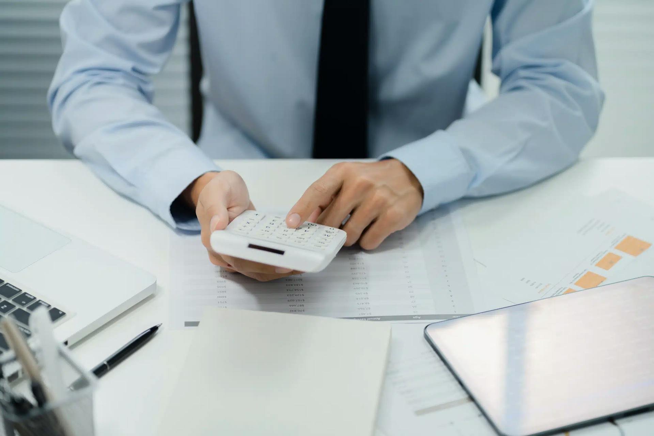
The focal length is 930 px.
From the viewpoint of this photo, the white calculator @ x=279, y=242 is 809 millimeters away.
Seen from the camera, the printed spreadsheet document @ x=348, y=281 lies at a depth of 883 millimeters.
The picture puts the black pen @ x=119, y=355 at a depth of 781 millimeters.
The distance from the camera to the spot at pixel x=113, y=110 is 1035 millimeters.
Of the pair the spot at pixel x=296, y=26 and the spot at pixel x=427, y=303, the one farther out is the spot at pixel x=296, y=26.
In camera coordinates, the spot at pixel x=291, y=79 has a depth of 1170 millimeters.
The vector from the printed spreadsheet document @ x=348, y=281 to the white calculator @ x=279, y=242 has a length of 104 millimeters.
